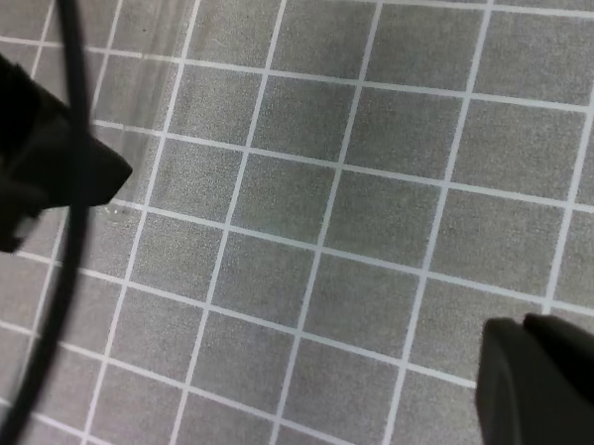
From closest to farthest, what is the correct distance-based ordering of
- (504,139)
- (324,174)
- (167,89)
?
(504,139) → (324,174) → (167,89)

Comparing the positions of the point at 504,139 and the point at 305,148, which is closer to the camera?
the point at 504,139

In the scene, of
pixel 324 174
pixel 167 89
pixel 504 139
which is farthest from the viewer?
pixel 167 89

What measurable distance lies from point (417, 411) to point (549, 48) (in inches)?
6.12

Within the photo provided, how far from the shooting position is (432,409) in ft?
0.79

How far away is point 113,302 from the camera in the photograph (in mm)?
298

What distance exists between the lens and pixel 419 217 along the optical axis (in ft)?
0.83

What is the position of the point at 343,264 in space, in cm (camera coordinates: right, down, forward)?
(2.0, 1.8, 26.2)

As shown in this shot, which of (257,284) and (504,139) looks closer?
(504,139)

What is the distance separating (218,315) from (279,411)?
0.05 meters

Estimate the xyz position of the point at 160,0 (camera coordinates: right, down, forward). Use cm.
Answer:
(-7.1, -11.4, 31.6)

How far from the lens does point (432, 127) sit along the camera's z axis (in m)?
0.26

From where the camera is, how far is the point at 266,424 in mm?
263

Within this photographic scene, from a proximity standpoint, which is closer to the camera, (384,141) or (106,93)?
(384,141)

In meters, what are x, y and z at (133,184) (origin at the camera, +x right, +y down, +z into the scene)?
(-0.083, -0.019, 0.305)

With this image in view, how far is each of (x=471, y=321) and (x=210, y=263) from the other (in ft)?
0.39

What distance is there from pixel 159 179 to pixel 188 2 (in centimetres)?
9.2

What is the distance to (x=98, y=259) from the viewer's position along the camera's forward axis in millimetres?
305

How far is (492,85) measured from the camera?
0.827 feet

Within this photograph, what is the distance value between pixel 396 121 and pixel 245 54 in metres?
0.08

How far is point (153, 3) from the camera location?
317 mm

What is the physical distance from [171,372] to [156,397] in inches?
0.56

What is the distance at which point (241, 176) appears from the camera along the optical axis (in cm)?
28.5
